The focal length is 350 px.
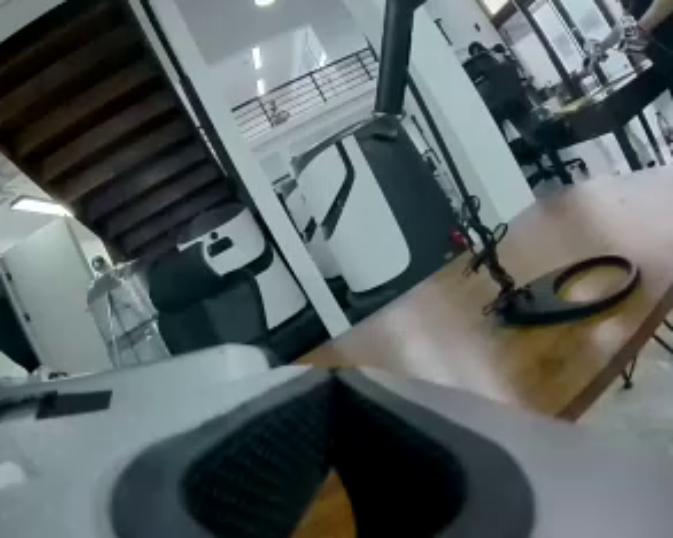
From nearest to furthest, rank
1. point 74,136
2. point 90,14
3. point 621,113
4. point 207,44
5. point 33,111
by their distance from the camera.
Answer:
1. point 621,113
2. point 90,14
3. point 33,111
4. point 74,136
5. point 207,44

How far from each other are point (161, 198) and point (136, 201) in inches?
9.40

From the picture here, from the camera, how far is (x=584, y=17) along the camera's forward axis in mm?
4500

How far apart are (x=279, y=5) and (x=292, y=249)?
19.919 feet

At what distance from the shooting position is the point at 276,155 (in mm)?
5295

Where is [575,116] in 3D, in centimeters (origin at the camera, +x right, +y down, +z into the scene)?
(111.4, -65.7, 130.2)

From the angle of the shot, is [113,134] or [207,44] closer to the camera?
[113,134]

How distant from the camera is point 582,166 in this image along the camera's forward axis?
2.411m

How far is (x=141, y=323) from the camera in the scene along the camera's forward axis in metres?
2.209

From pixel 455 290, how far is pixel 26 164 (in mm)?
2829

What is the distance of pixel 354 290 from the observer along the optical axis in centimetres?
195.0

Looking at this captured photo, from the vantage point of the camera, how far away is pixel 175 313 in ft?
3.983

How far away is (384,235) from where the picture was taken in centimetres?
180.5

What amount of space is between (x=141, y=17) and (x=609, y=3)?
7117mm

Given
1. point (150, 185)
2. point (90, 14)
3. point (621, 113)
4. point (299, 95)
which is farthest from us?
point (299, 95)

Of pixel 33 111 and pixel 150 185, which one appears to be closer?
pixel 33 111

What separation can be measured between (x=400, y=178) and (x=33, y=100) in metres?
2.345

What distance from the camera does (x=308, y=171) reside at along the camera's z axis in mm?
1843

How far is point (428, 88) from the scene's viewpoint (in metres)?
1.301

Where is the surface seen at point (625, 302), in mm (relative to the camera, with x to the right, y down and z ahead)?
(384, 61, 393)

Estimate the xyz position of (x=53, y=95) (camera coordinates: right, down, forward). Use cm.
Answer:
(-186.6, -103.5, 169.4)

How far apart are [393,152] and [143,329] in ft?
6.429
